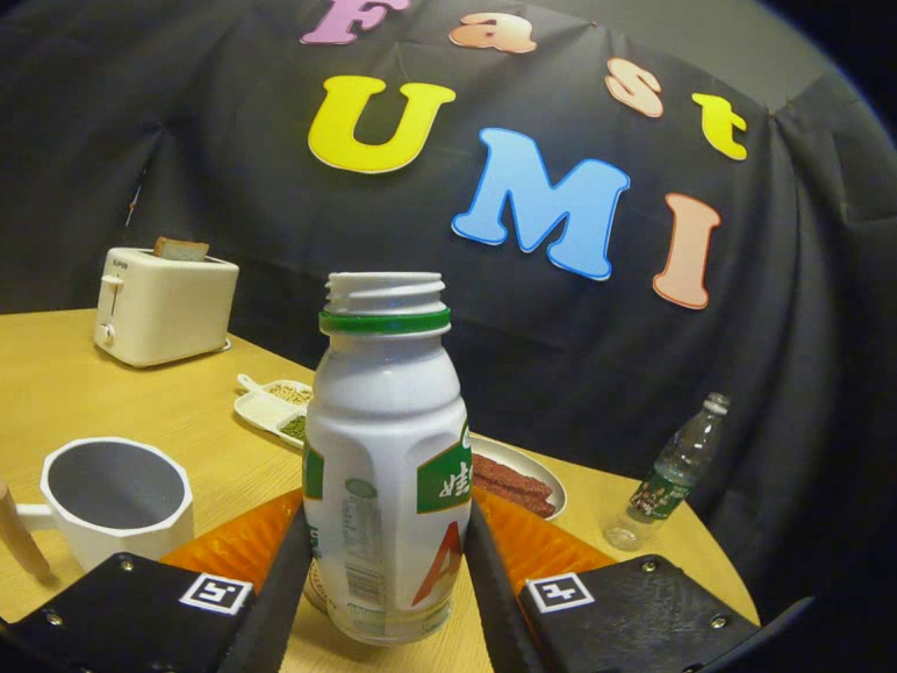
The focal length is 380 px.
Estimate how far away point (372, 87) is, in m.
0.772
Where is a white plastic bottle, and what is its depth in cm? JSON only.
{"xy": [387, 458], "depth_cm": 9.7}
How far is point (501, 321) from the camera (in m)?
0.761
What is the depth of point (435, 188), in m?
0.767
